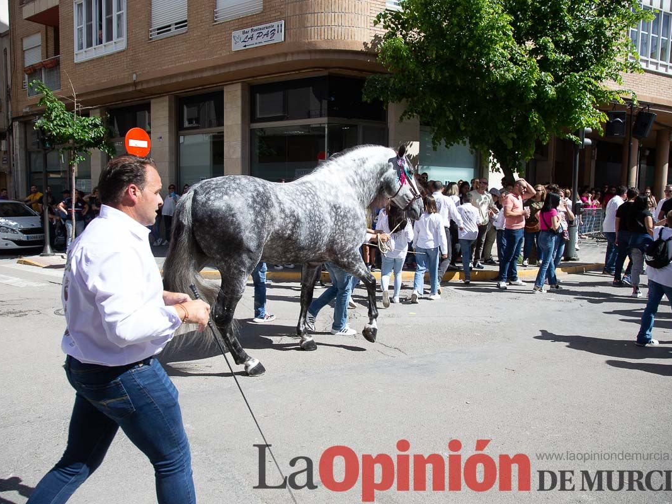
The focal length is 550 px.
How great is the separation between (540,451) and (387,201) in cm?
342

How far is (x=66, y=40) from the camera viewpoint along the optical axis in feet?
64.9

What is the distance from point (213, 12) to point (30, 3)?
36.3 ft

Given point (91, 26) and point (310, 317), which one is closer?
point (310, 317)

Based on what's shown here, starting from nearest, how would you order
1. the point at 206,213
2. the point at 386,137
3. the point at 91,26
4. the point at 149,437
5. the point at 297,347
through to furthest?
the point at 149,437
the point at 206,213
the point at 297,347
the point at 386,137
the point at 91,26

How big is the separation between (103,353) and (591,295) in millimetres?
9631

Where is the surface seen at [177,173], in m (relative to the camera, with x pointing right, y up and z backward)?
(-5.26, 2.60, -18.20)

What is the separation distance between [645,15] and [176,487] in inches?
529

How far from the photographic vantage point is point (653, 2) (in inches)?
795

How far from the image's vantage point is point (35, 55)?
23.1 metres

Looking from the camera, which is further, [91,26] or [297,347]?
[91,26]

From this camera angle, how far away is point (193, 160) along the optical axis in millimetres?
17778

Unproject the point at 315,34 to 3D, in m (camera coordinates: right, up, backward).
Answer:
(-0.49, 5.23, -13.32)

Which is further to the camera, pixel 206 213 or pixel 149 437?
pixel 206 213

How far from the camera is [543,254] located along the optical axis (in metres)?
10.1

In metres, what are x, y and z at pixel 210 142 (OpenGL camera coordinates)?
(-3.92, 3.44, -17.22)

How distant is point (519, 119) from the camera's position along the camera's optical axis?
12168 mm

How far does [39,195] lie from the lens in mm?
18926

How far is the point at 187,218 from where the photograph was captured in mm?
4920

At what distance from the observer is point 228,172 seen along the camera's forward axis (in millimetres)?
16102

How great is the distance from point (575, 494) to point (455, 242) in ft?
30.9

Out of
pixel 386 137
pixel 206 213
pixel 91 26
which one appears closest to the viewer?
pixel 206 213

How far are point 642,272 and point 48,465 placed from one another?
12.7 m
